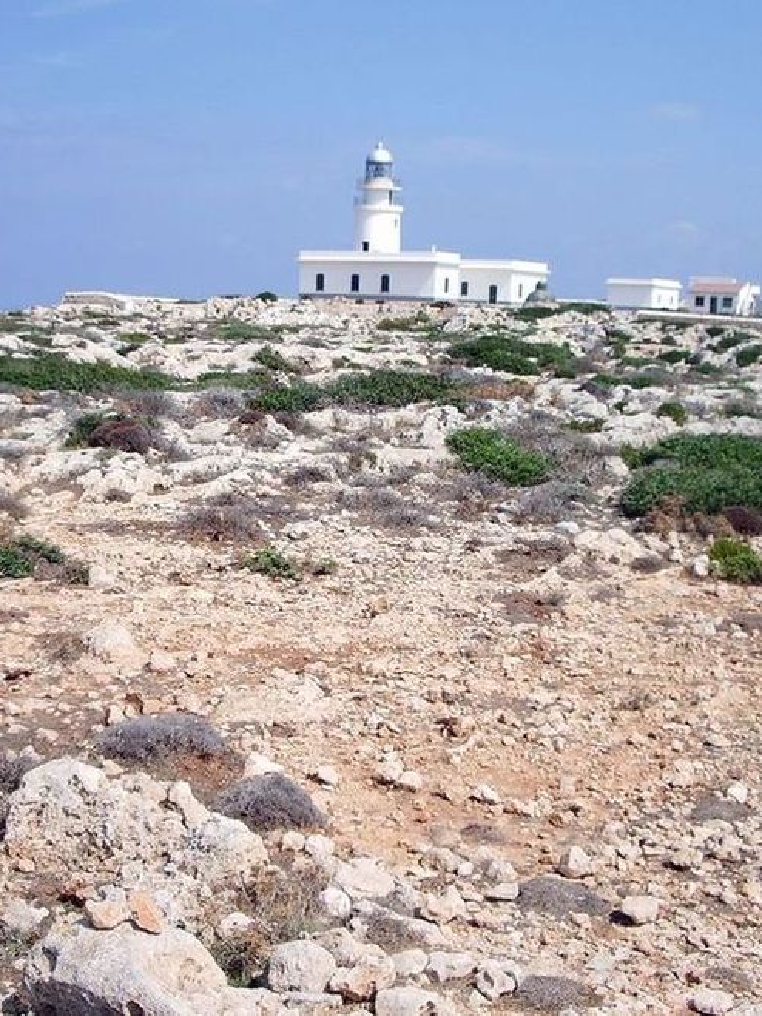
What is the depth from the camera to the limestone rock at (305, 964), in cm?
435.2
